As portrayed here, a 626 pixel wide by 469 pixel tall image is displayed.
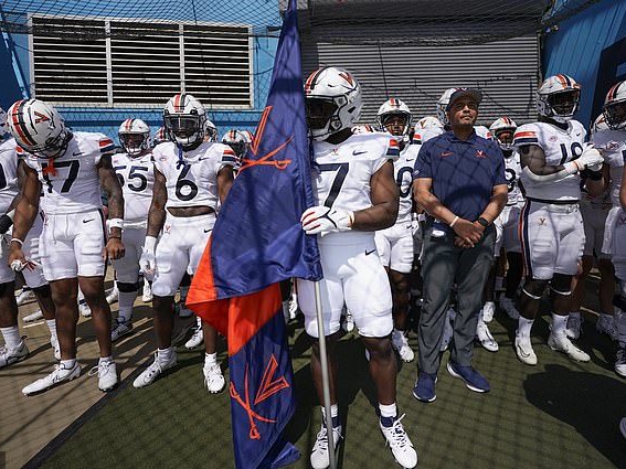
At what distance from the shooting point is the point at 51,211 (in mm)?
3228

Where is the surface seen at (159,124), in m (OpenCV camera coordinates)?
(-3.87, -2.78, 8.74)

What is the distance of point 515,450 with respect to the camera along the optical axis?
7.91 ft

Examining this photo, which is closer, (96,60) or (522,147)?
(522,147)

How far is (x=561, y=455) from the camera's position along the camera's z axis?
236 centimetres

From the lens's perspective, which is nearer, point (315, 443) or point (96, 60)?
point (315, 443)

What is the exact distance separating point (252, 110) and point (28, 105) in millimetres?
6488

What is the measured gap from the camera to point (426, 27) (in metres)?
9.25

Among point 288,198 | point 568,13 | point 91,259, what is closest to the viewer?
point 288,198

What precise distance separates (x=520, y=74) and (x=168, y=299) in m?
10.1

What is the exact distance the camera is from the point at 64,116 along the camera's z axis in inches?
328

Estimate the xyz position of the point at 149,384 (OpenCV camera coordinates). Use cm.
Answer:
(-157, 144, 332)

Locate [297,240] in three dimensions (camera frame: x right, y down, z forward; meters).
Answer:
(-0.09, 0.03, 2.07)

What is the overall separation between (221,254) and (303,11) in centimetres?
882

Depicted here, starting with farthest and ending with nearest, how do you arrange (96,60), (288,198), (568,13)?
(96,60), (568,13), (288,198)

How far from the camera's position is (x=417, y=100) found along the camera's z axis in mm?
9369

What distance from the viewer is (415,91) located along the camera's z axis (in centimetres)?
935

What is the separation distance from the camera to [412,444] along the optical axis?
2.47 m

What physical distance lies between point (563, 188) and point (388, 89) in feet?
22.8

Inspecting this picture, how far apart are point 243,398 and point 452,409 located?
5.82 feet

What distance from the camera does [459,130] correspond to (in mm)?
2877

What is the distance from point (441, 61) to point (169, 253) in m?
9.05

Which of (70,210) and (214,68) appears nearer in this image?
(70,210)
